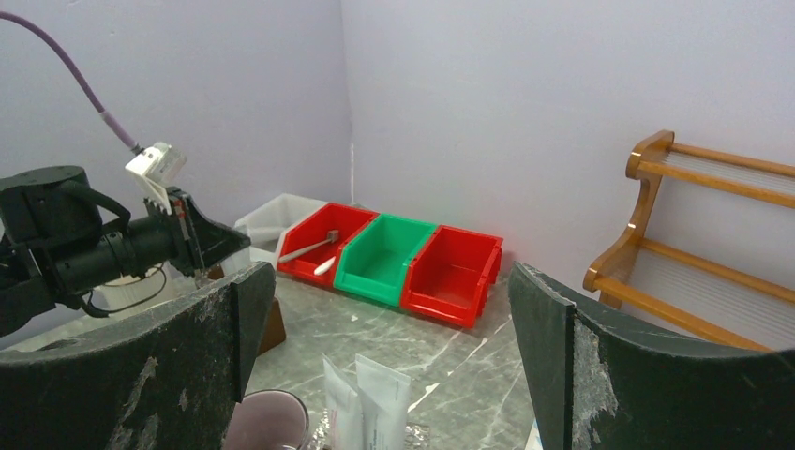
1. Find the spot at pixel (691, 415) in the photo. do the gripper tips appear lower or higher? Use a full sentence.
In the photo, the gripper tips appear higher than the spot at pixel (691, 415).
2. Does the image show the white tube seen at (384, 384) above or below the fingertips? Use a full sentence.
The white tube seen at (384, 384) appears below the fingertips in the image.
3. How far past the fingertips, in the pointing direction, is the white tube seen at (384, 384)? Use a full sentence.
Measured along the approach axis, the fingertips are short of the white tube seen at (384, 384) by 2.5 cm.
